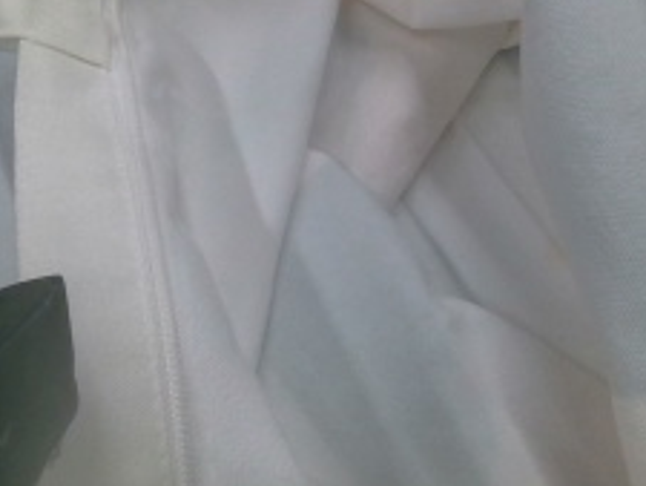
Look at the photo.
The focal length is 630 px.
From this vantage point, how far off is the white cloth at column 389, row 202?
1. 13.7 in 2. 5.2 in 3. 8.4 in
3. 8.4 in
Which one's further back, point column 423, row 266 or point column 107, row 159?
1. point column 107, row 159 2. point column 423, row 266
2. point column 423, row 266
Say which is more distant from the camera: point column 242, row 159 or point column 532, row 444.
1. point column 242, row 159 2. point column 532, row 444
1. point column 242, row 159
Quick one: depth of point column 544, row 99?
1. 3.6 in 2. 16.1 in 3. 5.9 in 4. 9.8 in
3. 5.9 in
how far is point column 377, row 389 from the white cloth at column 389, row 202 in real life
1. 1.7 in 2. 3.9 in 3. 2.6 in
3. 2.6 in
Tell me the distance from the viewpoint to point column 294, row 343.
1. 11.2 in 2. 7.4 in
2. 7.4 in
How much distance separates the camera from point column 377, row 389?
1. 2.0 in 2. 3.8 in 3. 7.1 in
3. 7.1 in
